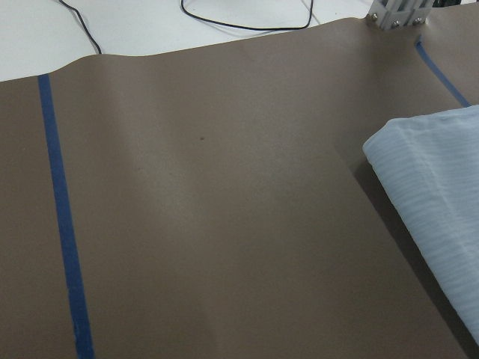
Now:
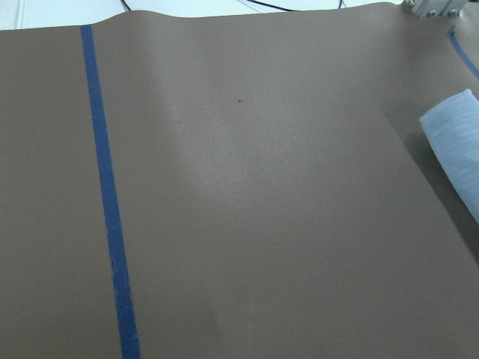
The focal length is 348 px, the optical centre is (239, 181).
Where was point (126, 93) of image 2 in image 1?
[85, 142]
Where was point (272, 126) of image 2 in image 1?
[235, 161]
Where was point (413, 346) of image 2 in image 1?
out of view
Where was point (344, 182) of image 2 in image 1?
[312, 214]
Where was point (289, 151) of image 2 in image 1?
[254, 186]
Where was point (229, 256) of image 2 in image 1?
[194, 307]
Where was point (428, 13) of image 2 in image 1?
[392, 25]
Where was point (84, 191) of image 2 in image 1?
[43, 251]
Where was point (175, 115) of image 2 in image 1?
[135, 160]
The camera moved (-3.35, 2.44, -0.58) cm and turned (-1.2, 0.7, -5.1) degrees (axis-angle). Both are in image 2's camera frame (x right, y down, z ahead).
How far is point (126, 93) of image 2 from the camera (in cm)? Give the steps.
Same point in image 1: (85, 142)
Lens distortion: small
With the camera's turn undone = (85, 142) rotated by (1.2, -0.7, 5.1) degrees = (84, 121)
Parallax in x = 84 - 126 = -42 px
Pixels from centre = 84 - 239 = -155 px
Depth = (focal length · move right - pixels from centre · move ahead) / parallax = (348 · (-3.35) - (-155) · (-0.58)) / (-42) = (-1165.8 - 89.9) / (-42) = -1255.7 / (-42) = 29.9 cm
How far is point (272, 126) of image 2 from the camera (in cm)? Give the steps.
Same point in image 1: (235, 161)
Lens distortion: small
With the camera's turn undone = (235, 161) rotated by (1.2, -0.7, 5.1) degrees = (233, 153)
Parallax in x = 233 - 272 = -39 px
Pixels from centre = 233 - 239 = -6 px
Depth = (focal length · move right - pixels from centre · move ahead) / parallax = (348 · (-3.35) - (-6) · (-0.58)) / (-39) = (-1165.8 - 3.48) / (-39) = -1169.28 / (-39) = 30.0 cm
